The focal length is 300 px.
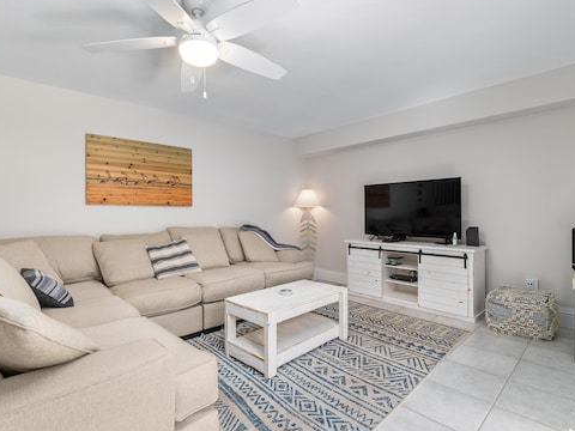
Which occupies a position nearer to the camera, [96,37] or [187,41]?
[187,41]

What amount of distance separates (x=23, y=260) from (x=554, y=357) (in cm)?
395

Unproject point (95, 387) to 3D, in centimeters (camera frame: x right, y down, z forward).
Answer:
(-55, 49, 83)

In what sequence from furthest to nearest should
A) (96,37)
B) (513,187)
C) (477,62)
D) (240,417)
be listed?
(513,187) > (477,62) > (96,37) > (240,417)

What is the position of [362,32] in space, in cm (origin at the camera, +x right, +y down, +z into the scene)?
(49, -122, 205)

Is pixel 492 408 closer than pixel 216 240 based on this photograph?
Yes

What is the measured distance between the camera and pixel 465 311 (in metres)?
3.01

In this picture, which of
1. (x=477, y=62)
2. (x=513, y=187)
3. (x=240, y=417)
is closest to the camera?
(x=240, y=417)

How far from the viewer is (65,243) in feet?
8.47

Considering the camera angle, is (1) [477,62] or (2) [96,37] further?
(1) [477,62]

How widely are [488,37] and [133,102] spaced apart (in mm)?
3231

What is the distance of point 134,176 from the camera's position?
10.6ft

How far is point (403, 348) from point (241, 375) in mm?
1288

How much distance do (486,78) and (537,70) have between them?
354mm

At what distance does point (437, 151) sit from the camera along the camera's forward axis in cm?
367

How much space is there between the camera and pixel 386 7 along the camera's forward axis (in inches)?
71.4

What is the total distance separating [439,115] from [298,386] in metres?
3.05

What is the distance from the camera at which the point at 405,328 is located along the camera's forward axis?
111 inches

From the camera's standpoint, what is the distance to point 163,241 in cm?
314

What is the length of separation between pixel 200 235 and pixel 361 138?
241cm

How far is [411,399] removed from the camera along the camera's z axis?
177 centimetres

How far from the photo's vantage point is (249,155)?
14.3ft

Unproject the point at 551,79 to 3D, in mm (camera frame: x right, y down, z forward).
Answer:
(2252, -1163, 2706)
